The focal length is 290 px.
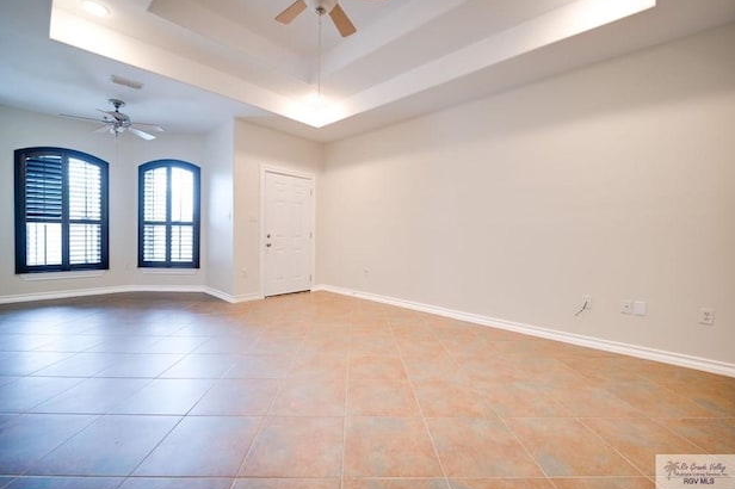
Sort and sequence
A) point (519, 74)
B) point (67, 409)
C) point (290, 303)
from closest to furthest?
point (67, 409) → point (519, 74) → point (290, 303)

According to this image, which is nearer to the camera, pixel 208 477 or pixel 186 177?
pixel 208 477

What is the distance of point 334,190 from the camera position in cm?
543

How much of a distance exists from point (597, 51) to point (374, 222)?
10.7 ft

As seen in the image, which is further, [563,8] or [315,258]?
[315,258]

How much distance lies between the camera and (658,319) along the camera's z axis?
269 centimetres

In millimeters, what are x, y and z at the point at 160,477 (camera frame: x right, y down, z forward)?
(-958, 1076, 1331)

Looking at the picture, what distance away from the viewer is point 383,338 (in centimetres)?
316

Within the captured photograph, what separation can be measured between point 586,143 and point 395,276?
2.85 meters

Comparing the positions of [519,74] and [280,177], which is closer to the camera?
[519,74]

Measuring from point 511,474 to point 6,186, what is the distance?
682 centimetres

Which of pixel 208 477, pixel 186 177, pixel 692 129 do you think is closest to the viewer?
pixel 208 477

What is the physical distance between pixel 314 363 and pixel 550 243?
276cm

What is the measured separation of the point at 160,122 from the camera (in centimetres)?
467

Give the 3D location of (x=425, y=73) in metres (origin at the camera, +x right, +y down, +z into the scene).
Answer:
(0.68, -2.04, 3.46)

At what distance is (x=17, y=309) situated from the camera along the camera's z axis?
382 centimetres

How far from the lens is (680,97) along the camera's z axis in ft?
8.41

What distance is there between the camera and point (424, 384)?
2211mm

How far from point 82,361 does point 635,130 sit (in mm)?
5332

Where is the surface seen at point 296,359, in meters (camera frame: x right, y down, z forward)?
(-0.64, 1.02, 2.58)

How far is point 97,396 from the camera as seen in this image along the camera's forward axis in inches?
76.9

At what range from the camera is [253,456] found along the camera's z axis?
1.47 meters

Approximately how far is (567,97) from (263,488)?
4085mm
